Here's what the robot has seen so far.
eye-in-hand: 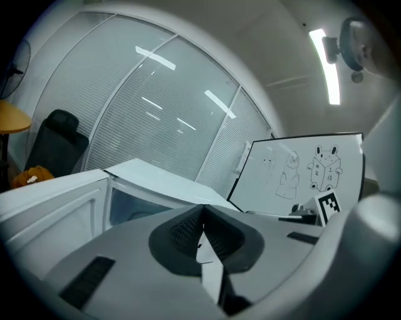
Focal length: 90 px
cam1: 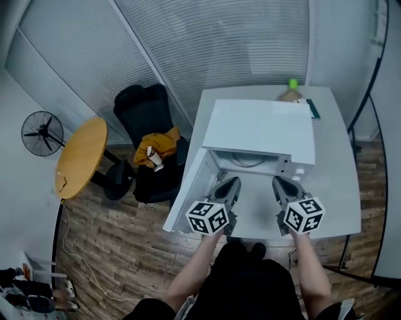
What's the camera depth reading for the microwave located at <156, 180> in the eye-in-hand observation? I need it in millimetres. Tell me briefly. It's about 262 millimetres away.
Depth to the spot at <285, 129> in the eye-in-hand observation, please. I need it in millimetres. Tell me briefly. It's about 1774 millimetres away.
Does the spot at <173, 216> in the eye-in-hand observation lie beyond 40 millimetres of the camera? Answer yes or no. yes
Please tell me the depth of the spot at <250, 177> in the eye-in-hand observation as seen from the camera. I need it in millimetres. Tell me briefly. Its depth is about 967 millimetres.
